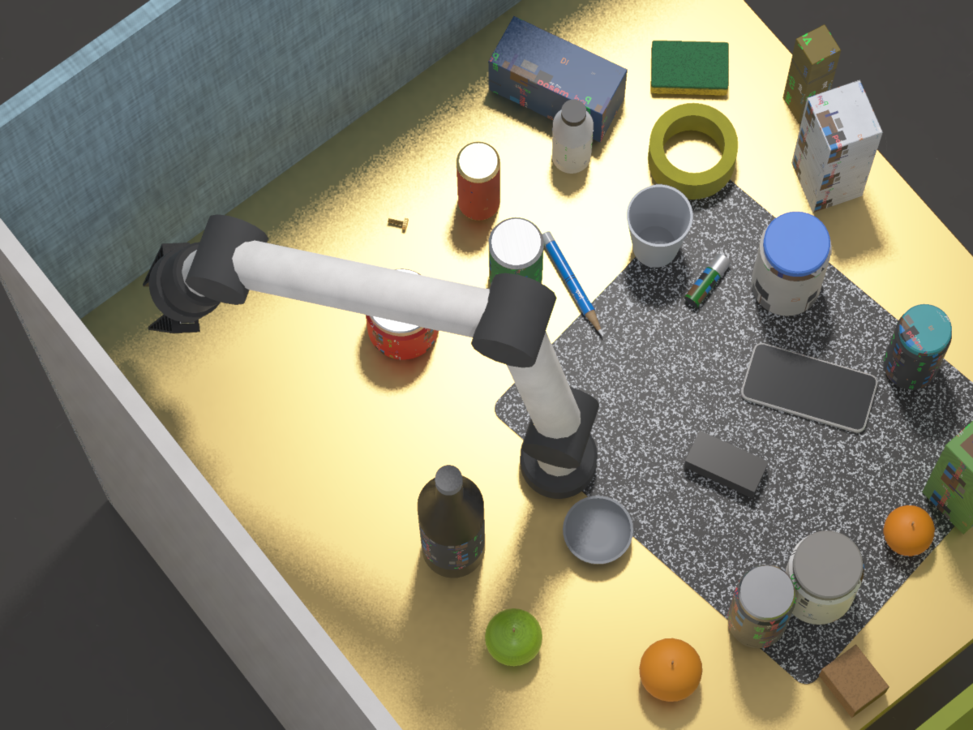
Say the depth of the point at [618, 535]. Use m. Tell me briefly.
=> Looks like 3.46 m.
Less than 1.5 m from the camera: is that where the jar at [918, 346] is?
=> No.
Taking depth into account, what's the distance between the jar at [918, 346] and the box at [854, 680]? Use m. Tell me briefly.
=> Somewhere around 0.39 m.
Quick one: depth of the point at [709, 88]? Use m. Answer in a sentence.
=> The point at [709, 88] sits about 3.62 m away.
Would you say the cup at [658, 224] sits under 8 m away from the camera?
=> Yes.
From where this photo was taken, how far away is the box at [854, 680]? Use m. Answer in a sentence.
=> It's 3.37 m away.
Let me know the depth of the point at [657, 144]. Use m. Tell me briefly.
=> Somewhere near 3.57 m.
